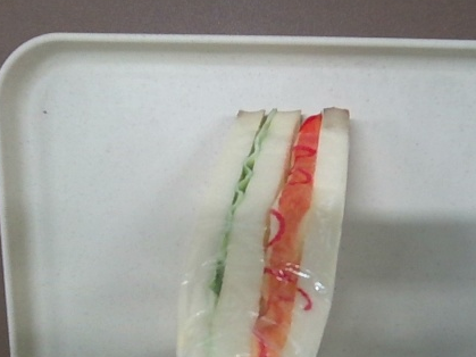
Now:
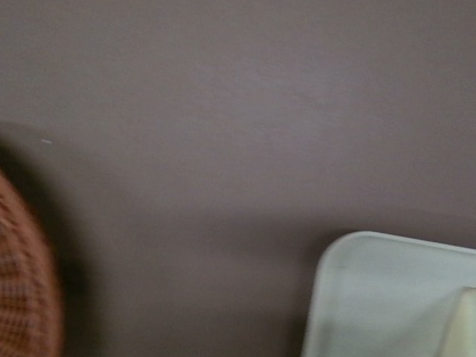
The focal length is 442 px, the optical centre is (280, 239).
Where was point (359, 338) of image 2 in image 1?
[93, 225]
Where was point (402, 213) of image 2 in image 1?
[115, 2]
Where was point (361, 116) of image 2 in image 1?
out of view
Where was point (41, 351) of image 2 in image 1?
out of view
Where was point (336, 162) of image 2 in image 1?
out of view
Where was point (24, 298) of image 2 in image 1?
out of view
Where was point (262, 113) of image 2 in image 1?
out of view
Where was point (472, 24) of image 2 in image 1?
out of view
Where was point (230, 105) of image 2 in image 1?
out of view
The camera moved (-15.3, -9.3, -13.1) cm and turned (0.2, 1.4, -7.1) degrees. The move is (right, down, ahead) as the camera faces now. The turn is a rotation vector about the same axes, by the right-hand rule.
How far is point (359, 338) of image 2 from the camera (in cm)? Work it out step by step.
Same point in image 1: (93, 225)
Lens distortion: small
Corrected for the turn = (93, 225) rotated by (-0.2, -1.4, 7.1) degrees = (83, 202)
Shift in x = 83 − 359 = -276 px
Pixels from centre = 83 − 280 = -197 px
Depth = (focal length × move right − pixels from centre × move ahead) / shift = (442 × (-15.3) − (-197) × (-13.1)) / (-276) = (-6762.6 − 2580.7) / (-276) = -9343.3 / (-276) = 33.9 cm
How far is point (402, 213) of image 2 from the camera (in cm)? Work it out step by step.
Same point in image 1: (115, 2)
Lens distortion: small
Corrected for the turn = (115, 2) rotated by (-0.2, -1.4, 7.1) degrees = (134, -17)
Shift in x = 134 − 402 = -268 px
Pixels from centre = 134 − 280 = -146 px
Depth = (focal length × move right − pixels from centre × move ahead) / shift = (442 × (-15.3) − (-146) × (-13.1)) / (-268) = (-6762.6 − 1912.6) / (-268) = -8675.2 / (-268) = 32.4 cm
